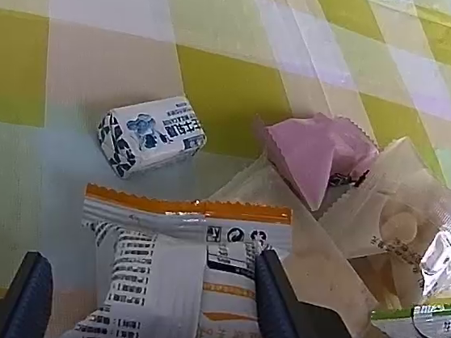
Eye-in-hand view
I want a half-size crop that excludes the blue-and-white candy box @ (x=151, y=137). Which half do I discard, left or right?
left

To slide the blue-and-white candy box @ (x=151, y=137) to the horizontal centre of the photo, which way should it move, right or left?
right

